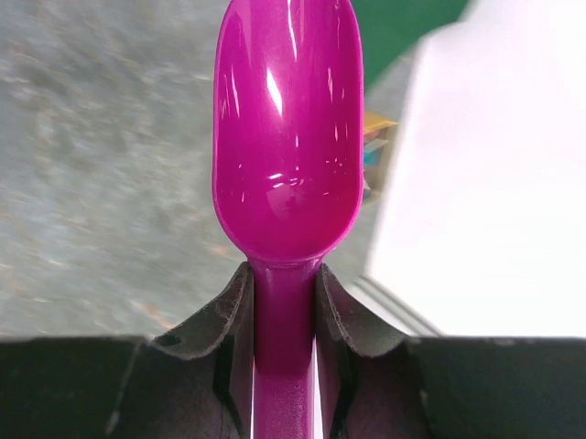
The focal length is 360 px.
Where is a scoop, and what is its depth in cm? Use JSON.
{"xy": [287, 80], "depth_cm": 11.3}
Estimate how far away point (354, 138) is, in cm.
11.9
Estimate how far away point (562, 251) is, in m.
0.456
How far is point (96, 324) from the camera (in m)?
0.353
